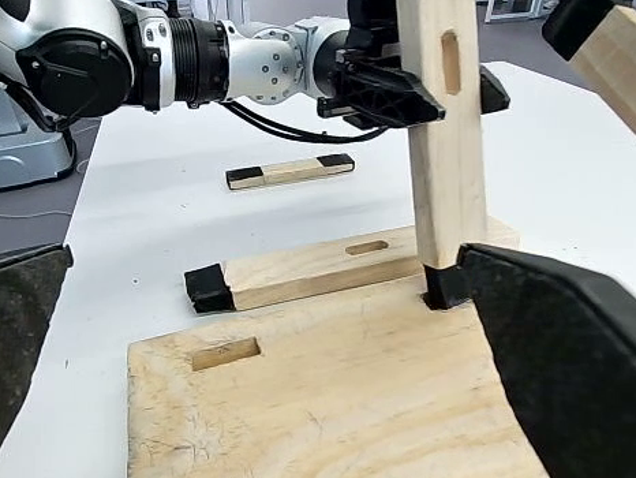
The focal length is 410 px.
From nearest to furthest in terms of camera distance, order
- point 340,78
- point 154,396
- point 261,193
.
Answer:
point 154,396 → point 340,78 → point 261,193

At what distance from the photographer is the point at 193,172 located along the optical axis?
45.0 centimetres

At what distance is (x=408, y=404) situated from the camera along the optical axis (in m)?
0.206

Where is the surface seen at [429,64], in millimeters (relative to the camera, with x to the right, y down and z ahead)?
(60, -95, 234)

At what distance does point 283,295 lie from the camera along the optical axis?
0.275m

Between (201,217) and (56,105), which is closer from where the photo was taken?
(56,105)

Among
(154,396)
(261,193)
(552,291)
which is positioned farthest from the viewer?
(261,193)

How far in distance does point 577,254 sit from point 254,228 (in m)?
0.259

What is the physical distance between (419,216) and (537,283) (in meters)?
0.190

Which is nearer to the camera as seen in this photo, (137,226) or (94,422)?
(94,422)

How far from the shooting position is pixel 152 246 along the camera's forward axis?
33.4 centimetres

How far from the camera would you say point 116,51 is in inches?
10.00

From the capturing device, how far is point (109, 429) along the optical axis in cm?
20.9

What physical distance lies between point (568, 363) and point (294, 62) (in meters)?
0.312

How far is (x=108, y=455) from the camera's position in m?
0.198

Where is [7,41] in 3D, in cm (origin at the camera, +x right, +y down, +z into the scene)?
(-18.7, -11.9, 22.9)

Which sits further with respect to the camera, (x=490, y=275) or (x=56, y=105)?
(x=56, y=105)

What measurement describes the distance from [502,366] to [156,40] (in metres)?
0.293

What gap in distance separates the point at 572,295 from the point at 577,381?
12 millimetres

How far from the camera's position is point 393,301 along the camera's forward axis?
26.8 cm

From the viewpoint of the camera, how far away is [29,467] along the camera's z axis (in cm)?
19.3

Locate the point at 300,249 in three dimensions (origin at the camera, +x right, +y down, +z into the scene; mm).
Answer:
(-13, 7, 299)

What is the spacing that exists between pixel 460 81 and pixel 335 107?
8.6 cm
